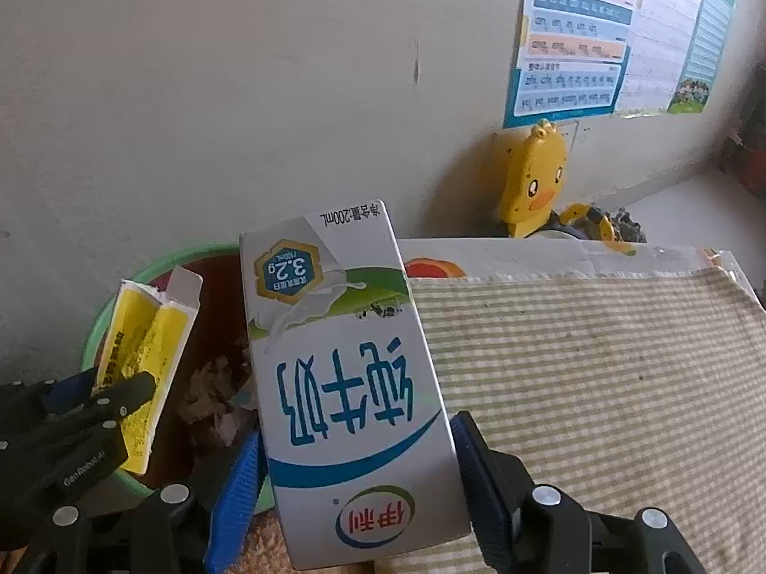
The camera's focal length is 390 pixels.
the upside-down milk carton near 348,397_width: 0.049 metres.
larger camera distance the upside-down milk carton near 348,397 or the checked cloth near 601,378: The checked cloth.
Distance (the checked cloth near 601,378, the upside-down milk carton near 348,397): 0.278 metres.
